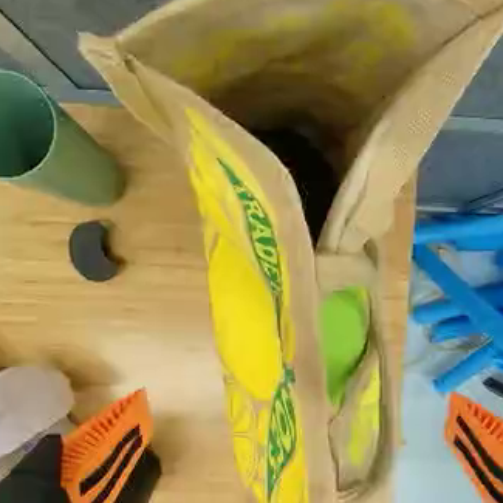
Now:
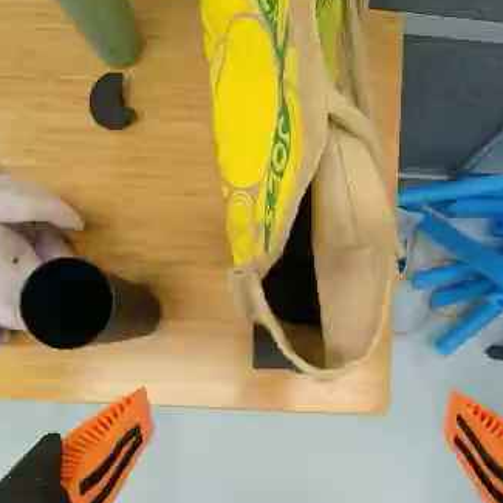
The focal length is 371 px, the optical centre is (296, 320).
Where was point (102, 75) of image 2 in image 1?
[82, 221]
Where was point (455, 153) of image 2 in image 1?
[471, 191]
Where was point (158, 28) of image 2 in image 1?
[139, 157]
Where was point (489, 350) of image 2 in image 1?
[489, 385]
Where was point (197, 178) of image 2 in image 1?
[193, 331]
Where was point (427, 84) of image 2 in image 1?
[443, 156]
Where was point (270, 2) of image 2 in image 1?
[273, 276]
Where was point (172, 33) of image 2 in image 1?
[156, 162]
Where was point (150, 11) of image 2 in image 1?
[129, 135]
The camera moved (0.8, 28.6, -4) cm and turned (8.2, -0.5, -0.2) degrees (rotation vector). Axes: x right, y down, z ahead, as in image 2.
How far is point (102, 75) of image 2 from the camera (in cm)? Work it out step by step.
Same point in image 1: (82, 221)
Lens distortion: small
Without the rotation = (82, 221) rotated by (-8.2, 0.5, 0.2) degrees = (92, 276)
Shift in y = 276 - 75 = 201 px
Pixels from centre = 276 - 320 = -44 px
Depth = (focal length × move down - pixels from centre × move ahead) / shift = (371 × 28.6 - (-44) × (-4)) / 201 = (10610.6 - 176) / 201 = 10434.6 / 201 = 51.9 cm
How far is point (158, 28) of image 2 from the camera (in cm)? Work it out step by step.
Same point in image 1: (139, 157)
Lens distortion: small
Without the rotation = (139, 157) rotated by (-8.2, 0.5, 0.2) degrees = (151, 217)
Shift in y = 217 - 28 = 189 px
Pixels from centre = 217 - 320 = -103 px
Depth = (focal length × move down - pixels from centre × move ahead) / shift = (371 × 28.6 - (-103) × (-4)) / 189 = (10610.6 - 412) / 189 = 10198.6 / 189 = 54.0 cm
